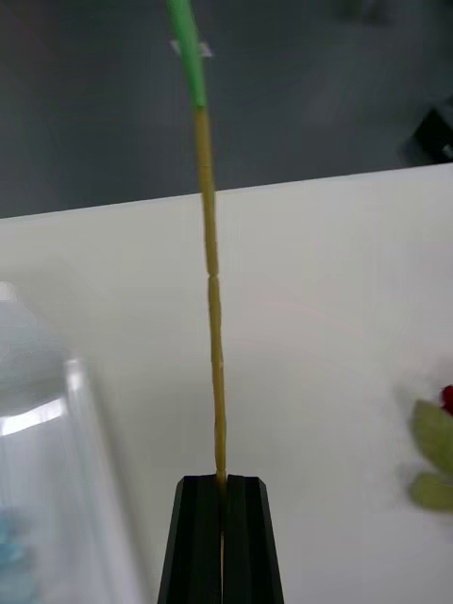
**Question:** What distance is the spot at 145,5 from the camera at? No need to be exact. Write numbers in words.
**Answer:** Two hundred thirty-eight centimetres.

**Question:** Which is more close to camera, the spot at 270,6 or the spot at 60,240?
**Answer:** The spot at 60,240.

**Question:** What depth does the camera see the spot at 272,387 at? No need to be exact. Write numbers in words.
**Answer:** Thirty-six centimetres.

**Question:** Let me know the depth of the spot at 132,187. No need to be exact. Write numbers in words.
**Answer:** One hundred fifty-five centimetres.

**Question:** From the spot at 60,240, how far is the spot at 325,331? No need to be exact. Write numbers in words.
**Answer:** Thirty centimetres.

